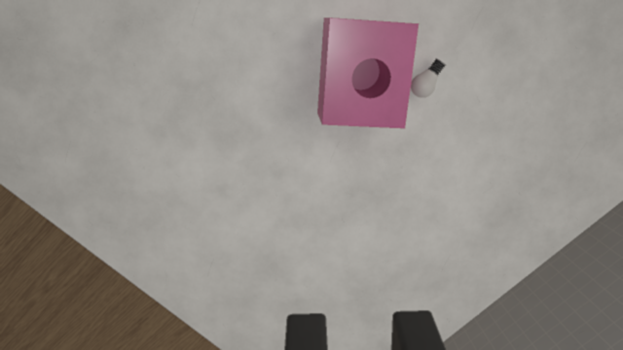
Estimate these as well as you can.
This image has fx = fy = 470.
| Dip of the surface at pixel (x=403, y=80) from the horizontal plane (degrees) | 0° |
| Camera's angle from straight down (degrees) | 19° |
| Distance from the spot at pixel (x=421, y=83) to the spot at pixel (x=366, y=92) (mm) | 58 mm |
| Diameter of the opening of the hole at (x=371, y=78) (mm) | 37 mm |
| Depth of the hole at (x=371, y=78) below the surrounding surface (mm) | 55 mm |
